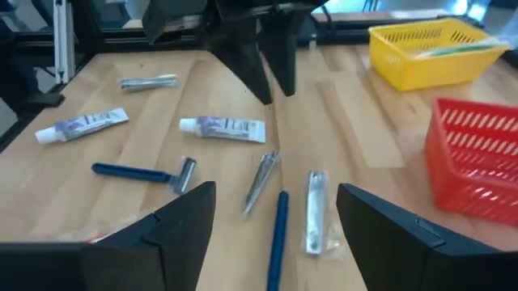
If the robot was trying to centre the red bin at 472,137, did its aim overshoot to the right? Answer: no
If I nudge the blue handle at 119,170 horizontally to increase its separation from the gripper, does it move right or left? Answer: left
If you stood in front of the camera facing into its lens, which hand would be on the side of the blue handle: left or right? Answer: right
